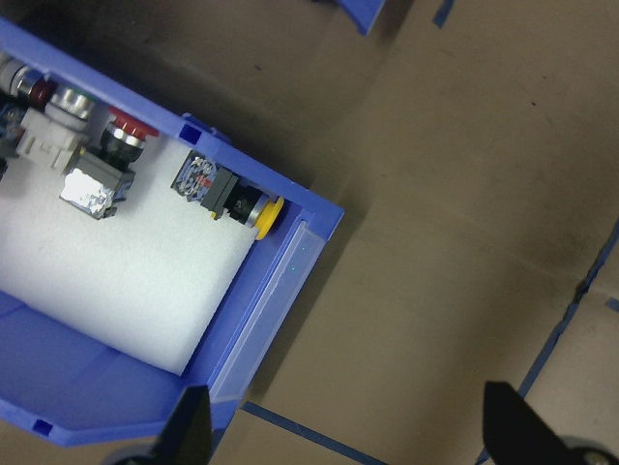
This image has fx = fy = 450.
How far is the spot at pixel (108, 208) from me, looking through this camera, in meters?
0.337 m.
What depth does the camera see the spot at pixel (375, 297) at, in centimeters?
40.2 cm.
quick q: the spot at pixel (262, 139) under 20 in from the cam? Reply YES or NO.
YES.
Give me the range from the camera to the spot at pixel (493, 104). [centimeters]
38.7 cm.
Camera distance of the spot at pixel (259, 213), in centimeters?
33.8 cm.
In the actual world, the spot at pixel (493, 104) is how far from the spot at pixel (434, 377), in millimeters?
251 mm.
